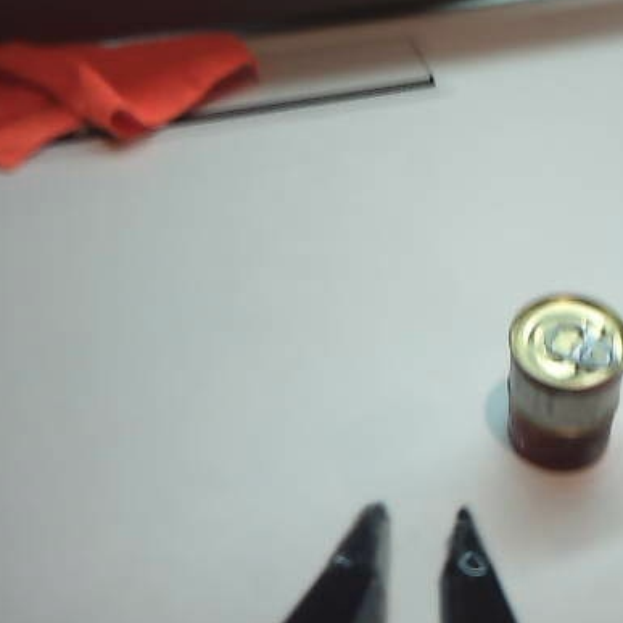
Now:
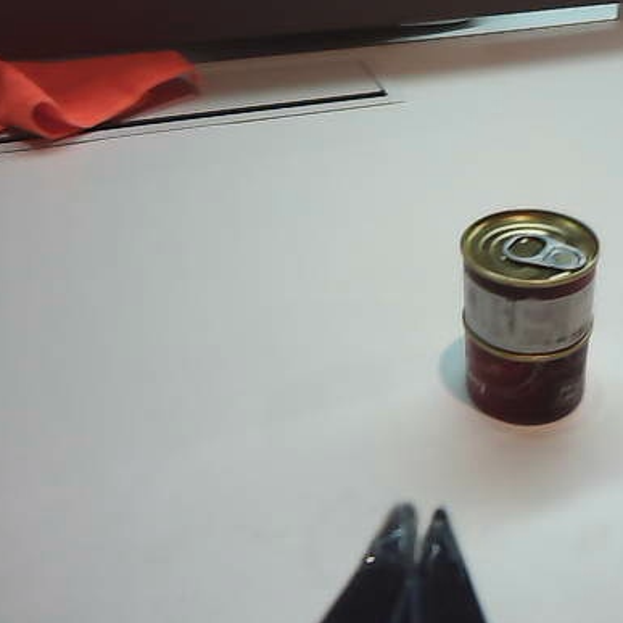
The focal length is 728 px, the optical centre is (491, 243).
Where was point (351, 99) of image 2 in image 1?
[400, 88]
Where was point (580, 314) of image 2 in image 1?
[608, 403]
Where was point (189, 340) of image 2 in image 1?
[270, 373]
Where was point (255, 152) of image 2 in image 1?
[314, 155]
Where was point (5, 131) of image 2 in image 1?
[82, 127]
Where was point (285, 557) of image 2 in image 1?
hidden
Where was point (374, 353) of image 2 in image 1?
[428, 393]
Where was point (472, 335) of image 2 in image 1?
[514, 404]
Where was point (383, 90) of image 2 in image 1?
[432, 78]
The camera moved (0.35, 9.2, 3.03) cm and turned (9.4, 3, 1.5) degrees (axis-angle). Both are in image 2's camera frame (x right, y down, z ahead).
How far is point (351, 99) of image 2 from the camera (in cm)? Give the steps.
Match in image 1: (400, 88)
Lens distortion: small
Corrected for the turn = (400, 88) rotated by (-9.4, -3, -1.5) degrees = (361, 212)
Parallax in y = 212 - 99 = 113 px
Pixels from centre = 212 - 243 = -31 px
Depth = (focal length · move down - pixels from centre · move ahead) / parallax = (728 · 9.2 - (-31) · 3.03) / 113 = (6697.6 - (-93.93)) / 113 = 6791.53 / 113 = 60.1 cm
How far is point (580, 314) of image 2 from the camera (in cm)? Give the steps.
Match in image 1: (608, 403)
Lens distortion: small
Corrected for the turn = (608, 403) rotated by (-9.4, -3, -1.5) degrees = (580, 530)
Parallax in y = 530 - 314 = 216 px
Pixels from centre = 530 - 243 = 287 px
Depth = (focal length · move down - pixels from centre · move ahead) / parallax = (728 · 9.2 - 287 · 3.03) / 216 = (6697.6 - 869.61) / 216 = 5827.99 / 216 = 27.0 cm
